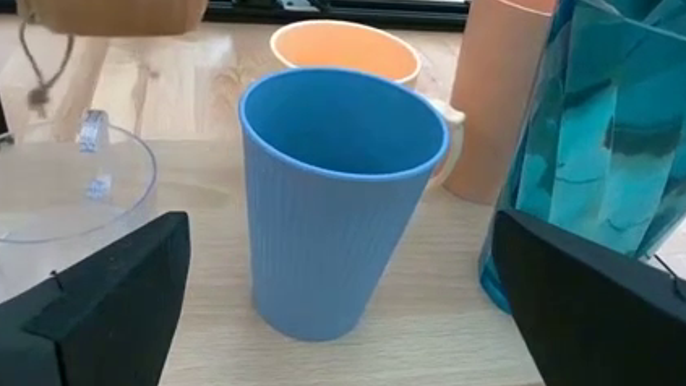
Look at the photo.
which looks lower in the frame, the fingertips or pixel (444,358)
Pixel (444,358).
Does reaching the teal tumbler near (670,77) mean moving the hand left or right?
Right.
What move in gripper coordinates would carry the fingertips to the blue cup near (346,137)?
Right by 15 mm, down by 30 mm, forward by 138 mm.
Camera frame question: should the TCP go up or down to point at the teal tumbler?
Up.
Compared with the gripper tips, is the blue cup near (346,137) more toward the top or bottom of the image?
Top.
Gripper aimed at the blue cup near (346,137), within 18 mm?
No.
